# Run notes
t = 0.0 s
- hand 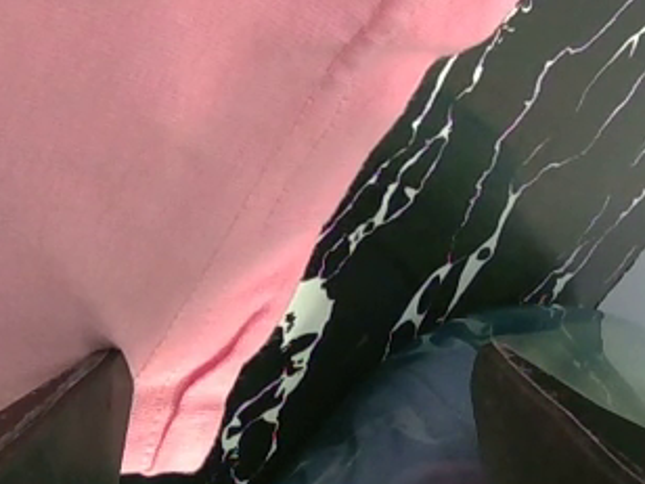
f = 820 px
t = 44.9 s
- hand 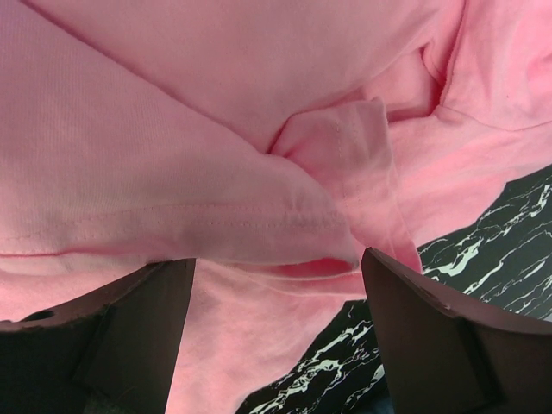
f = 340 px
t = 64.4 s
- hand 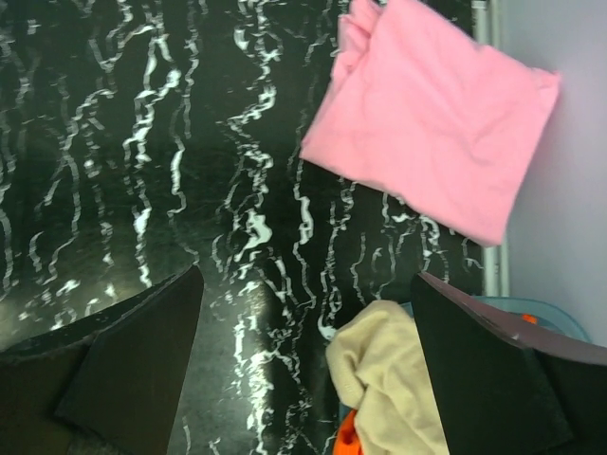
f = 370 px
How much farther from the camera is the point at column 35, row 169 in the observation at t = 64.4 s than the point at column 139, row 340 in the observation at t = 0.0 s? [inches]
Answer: 9.9
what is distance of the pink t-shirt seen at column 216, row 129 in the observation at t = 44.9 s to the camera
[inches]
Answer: 4.6
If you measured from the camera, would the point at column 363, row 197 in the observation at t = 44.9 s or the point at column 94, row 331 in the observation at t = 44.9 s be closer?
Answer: point at column 94, row 331 in the observation at t = 44.9 s
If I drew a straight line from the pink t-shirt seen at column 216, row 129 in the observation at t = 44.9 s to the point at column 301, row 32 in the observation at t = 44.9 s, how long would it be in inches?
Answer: 1.8
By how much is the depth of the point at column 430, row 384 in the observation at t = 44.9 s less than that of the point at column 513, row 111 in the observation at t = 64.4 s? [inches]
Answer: 12.4
